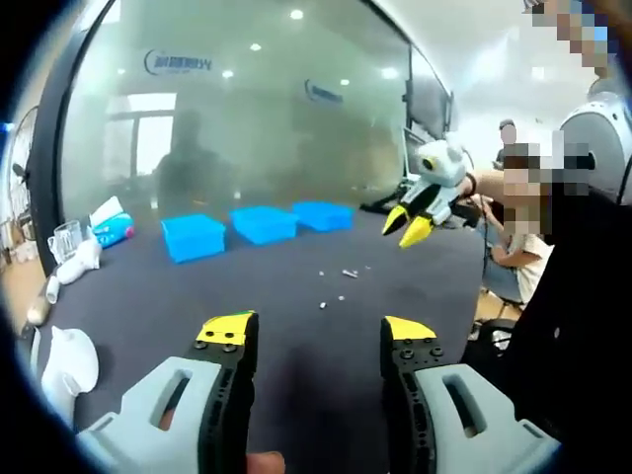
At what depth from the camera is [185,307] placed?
0.207 meters

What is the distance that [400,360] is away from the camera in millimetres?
64

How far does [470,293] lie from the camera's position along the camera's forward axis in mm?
270

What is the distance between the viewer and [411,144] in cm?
87.2

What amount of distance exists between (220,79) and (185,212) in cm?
45.2

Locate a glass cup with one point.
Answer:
[65,247]

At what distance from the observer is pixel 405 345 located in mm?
74

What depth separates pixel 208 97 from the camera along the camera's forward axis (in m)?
0.493

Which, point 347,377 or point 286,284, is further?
point 286,284

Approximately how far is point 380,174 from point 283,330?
3.951 feet

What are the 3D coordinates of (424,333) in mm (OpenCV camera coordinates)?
(47, 48, 80)

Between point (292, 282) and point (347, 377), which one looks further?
point (292, 282)

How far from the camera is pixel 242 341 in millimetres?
73

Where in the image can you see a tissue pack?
[111,224]

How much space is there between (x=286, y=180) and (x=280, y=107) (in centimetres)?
29.2

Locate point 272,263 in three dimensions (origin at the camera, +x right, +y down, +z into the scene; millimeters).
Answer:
(-88, 60, 359)

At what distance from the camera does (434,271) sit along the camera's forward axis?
353 millimetres

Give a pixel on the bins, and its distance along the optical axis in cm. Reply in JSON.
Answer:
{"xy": [263, 223], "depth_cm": 43.1}

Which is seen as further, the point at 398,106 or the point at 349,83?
the point at 398,106

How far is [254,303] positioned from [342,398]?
16.0cm
